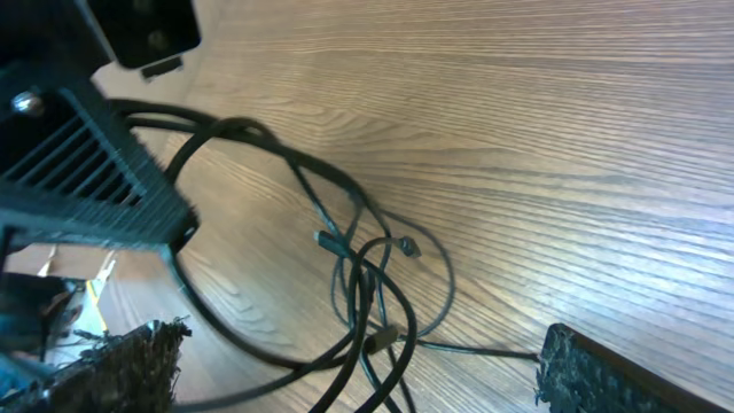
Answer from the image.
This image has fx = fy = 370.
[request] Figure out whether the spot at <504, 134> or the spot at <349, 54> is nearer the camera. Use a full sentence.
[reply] For the spot at <349, 54> versus the spot at <504, 134>, closer to the camera is the spot at <504, 134>.
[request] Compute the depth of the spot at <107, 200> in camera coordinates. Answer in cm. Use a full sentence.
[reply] By my estimate, the spot at <107, 200> is 11.9 centimeters from the camera.
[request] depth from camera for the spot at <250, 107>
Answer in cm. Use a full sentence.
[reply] From where the picture was taken, the spot at <250, 107> is about 64.0 centimeters away.
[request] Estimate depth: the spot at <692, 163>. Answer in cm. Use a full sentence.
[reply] Along the camera's viewing axis, the spot at <692, 163> is 25.6 centimeters out.
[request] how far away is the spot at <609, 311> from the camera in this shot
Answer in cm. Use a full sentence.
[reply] From the viewpoint of this photo, the spot at <609, 311> is 26.2 centimeters away.
